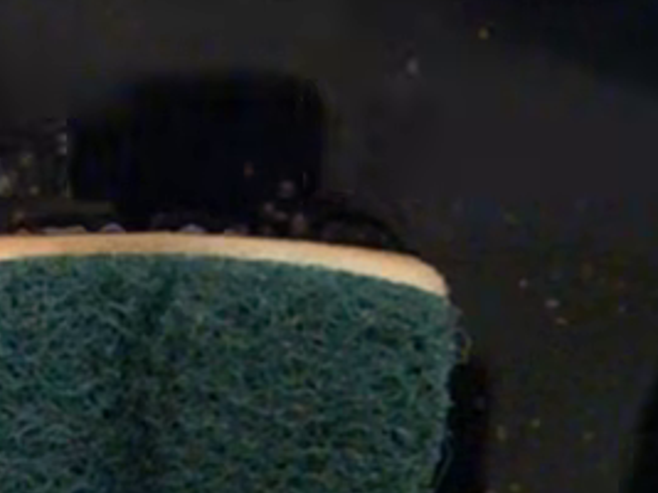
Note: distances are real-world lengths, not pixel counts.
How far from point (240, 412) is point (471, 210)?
0.042 meters

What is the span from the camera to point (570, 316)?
0.344 ft

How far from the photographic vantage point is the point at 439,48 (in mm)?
99

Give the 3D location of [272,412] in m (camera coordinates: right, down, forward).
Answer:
(-0.005, 0.015, 0.074)

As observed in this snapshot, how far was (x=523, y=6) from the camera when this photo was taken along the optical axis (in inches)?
3.94

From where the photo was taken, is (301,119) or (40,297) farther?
(301,119)

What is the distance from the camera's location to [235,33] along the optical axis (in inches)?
3.71

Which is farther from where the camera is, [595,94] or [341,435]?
[595,94]

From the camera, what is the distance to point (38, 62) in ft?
0.295

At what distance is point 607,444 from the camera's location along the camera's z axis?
0.107 meters

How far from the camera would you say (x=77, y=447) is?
71mm

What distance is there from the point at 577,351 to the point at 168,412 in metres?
0.055

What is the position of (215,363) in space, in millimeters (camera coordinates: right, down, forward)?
(-10, 11, 73)

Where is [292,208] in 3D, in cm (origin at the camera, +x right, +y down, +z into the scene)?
(-0.5, -0.4, 9.7)

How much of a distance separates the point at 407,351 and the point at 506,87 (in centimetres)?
4.0

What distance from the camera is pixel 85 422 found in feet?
0.235

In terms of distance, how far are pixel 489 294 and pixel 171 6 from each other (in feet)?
0.166

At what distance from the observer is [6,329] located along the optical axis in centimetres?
6.8

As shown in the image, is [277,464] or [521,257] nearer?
[277,464]

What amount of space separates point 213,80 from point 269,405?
0.040 meters
